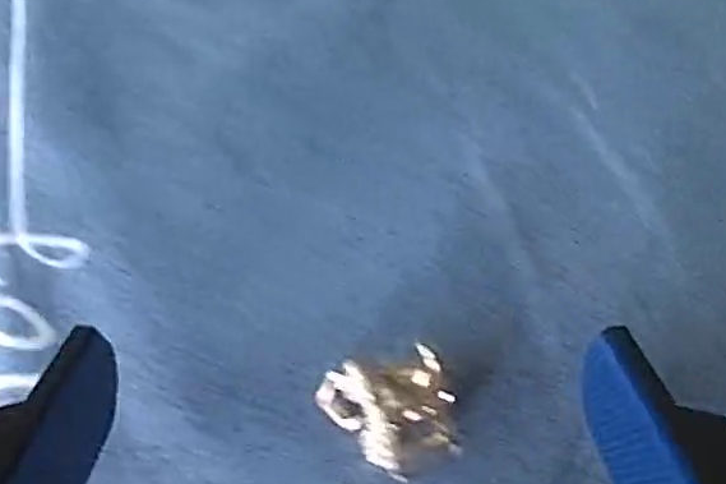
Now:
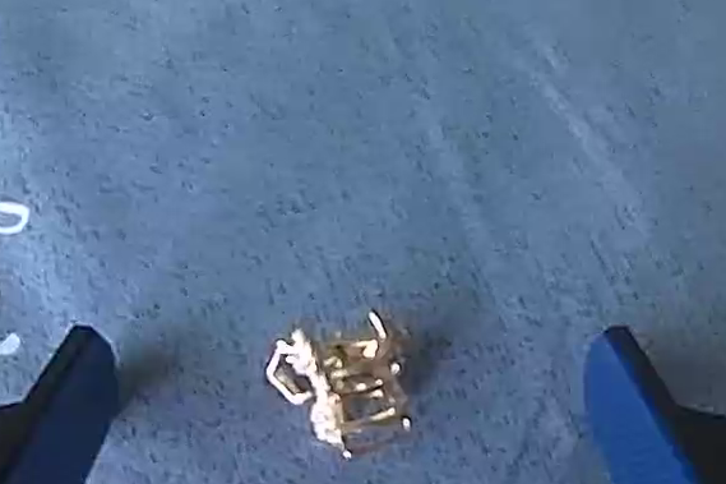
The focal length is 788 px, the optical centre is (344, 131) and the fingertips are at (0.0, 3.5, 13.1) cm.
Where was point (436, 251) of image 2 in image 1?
[480, 283]
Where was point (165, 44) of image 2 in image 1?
[211, 80]
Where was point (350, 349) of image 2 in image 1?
[398, 378]
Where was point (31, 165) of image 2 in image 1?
[85, 200]
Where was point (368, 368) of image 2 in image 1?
[416, 396]
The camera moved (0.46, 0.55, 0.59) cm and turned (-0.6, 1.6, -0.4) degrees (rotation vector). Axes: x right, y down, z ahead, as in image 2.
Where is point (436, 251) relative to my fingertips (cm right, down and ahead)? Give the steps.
Match in image 1: (480, 283)
Lens distortion: small
Without the rotation = (480, 283) rotated by (0.6, -1.6, 0.4) degrees = (456, 275)
Shift in y = 275 - 251 = 24 px
Pixels from centre = 275 - 131 = 144 px
Depth = (focal length * move down - pixels from centre * move ahead) / shift = (788 * 0.55 - 144 * 0.59) / 24 = (433.4 - 84.96) / 24 = 348.44 / 24 = 14.5 cm
Right of the camera = (x - centre x) * depth / focal length = (436 - 344) * 14.5 / 788 = 1.7 cm
Down from the camera = (y - centre y) * depth / focal length = (251 - 131) * 14.5 / 788 = 2.2 cm
Offset = (right, down, depth) - fingertips = (1.7, 2.2, 14.5) - (0.0, 3.5, 13.1) = (1.7, -1.3, 1.4) cm
Is that point where the fingertips would close? no
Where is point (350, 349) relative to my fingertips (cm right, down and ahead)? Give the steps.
Match in image 1: (398, 378)
Lens distortion: too large to triangulate
Depth ≈ 11.8 cm
Right of the camera = (x - centre x) * depth / focal length = (350 - 344) * 11.8 / 788 = 0.1 cm
Down from the camera = (y - centre y) * depth / focal length = (349 - 131) * 11.8 / 788 = 3.3 cm
Offset = (right, down, depth) - fingertips = (0.1, 3.3, 11.8) - (0.0, 3.5, 13.1) = (0.1, -0.2, -1.3) cm
Is that point where the fingertips would close? yes
